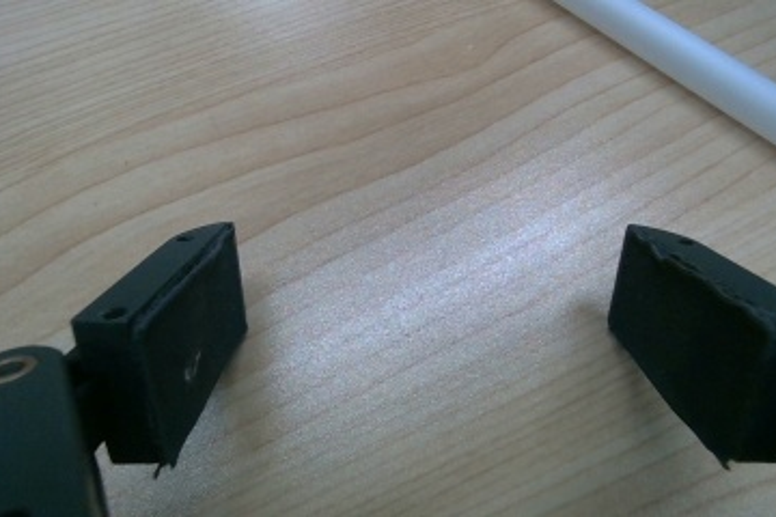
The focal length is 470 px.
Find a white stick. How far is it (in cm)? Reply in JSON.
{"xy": [755, 102], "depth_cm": 12.3}
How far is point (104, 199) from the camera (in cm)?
11.6
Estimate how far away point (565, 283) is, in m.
0.108
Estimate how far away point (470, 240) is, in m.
0.113
